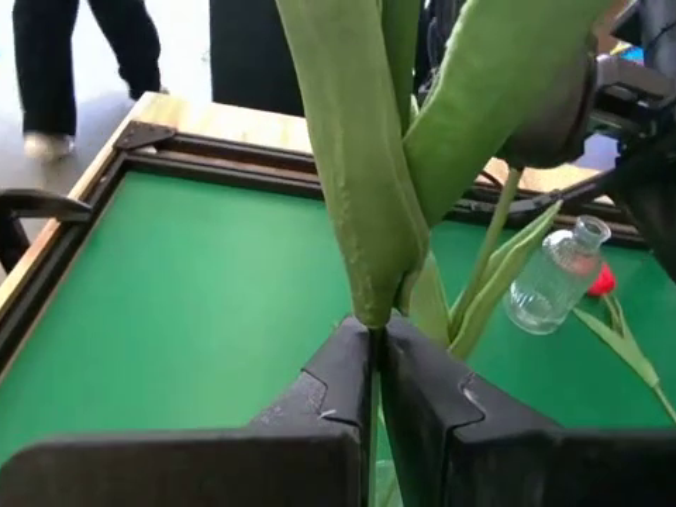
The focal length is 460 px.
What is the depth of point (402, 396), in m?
0.080
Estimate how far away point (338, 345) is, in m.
0.085
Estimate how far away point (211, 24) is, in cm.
158.5
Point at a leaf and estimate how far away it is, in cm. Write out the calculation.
Pixel: (379, 183)
Opposite edges: (317, 167), (401, 146)
Apparent size = √((401 − 317)² + (167 − 146)²) = 87 px
Physical size ≈ 1.6 cm
Depth = focal length × physical size / apparent size = 460 × 1.6 / 87 = 8.5 cm
